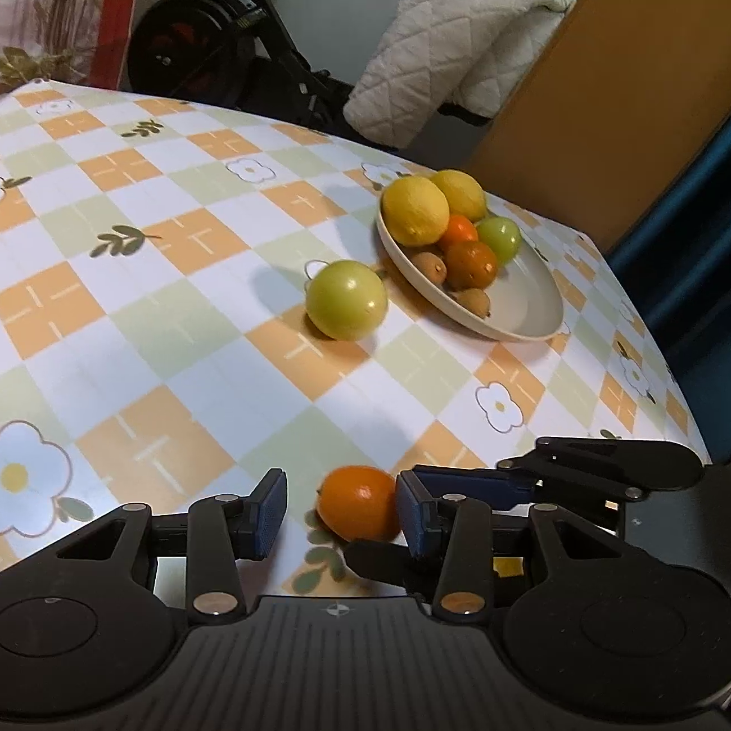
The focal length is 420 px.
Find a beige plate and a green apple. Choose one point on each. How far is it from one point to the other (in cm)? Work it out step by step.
Beige plate: pixel (529, 304), depth ≈ 36.8 cm
Green apple: pixel (346, 291), depth ≈ 22.7 cm
Gap in the image plane ≈ 17.9 cm
Depth gap = 36.8 - 22.7 = 14.1 cm
Distance = sqrt(gap in the image plane^2 + depth gap^2) = sqrt(17.9^2 + 14.1^2) = 22.8 cm
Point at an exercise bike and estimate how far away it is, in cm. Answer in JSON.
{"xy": [214, 57], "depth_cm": 86.7}
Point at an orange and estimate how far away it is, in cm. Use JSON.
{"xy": [361, 502], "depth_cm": 16.4}
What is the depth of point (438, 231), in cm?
31.2
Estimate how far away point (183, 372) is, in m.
0.207
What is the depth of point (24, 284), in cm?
19.3
